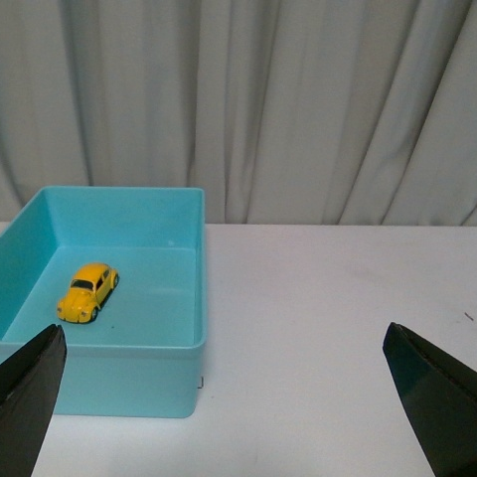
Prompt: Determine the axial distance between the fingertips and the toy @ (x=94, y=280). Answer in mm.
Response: 309

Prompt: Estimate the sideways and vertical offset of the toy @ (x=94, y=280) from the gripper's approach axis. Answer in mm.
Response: left: 113, down: 204

